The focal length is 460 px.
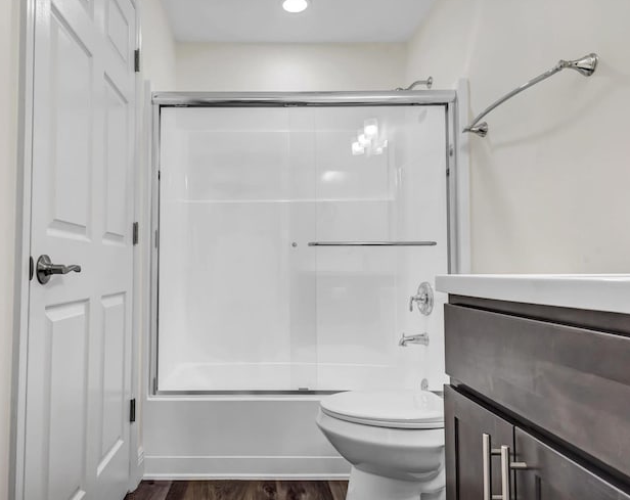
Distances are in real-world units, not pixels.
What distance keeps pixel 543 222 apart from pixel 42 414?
4.85ft

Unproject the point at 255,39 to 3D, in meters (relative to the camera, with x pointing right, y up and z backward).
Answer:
(-0.39, 1.37, -3.02)

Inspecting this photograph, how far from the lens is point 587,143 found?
125 centimetres

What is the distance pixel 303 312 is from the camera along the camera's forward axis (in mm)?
2241

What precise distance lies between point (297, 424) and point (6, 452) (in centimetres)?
121

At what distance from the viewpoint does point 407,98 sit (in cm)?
215

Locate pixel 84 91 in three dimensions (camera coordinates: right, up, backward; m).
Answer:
(-0.67, 0.46, -1.35)

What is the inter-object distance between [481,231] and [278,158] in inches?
39.0

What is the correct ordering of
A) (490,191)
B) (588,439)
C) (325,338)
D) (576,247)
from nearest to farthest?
(588,439) → (576,247) → (490,191) → (325,338)

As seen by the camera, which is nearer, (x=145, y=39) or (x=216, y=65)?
(x=145, y=39)

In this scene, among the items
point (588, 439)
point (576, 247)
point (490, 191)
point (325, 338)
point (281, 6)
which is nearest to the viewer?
point (588, 439)

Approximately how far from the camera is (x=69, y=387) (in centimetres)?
124

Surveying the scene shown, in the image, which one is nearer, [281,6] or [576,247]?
[576,247]

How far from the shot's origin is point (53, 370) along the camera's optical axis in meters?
1.14

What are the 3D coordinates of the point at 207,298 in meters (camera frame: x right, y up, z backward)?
(-0.52, -0.23, -2.24)

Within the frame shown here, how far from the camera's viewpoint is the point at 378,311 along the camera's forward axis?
221 cm

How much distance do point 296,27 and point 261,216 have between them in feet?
4.50

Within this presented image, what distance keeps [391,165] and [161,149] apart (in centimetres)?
108

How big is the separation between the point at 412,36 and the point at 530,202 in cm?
190

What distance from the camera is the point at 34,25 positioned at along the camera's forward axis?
40.7 inches

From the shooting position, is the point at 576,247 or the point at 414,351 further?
the point at 414,351

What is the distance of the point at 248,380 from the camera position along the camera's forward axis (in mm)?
2129

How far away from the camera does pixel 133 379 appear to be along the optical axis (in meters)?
1.85
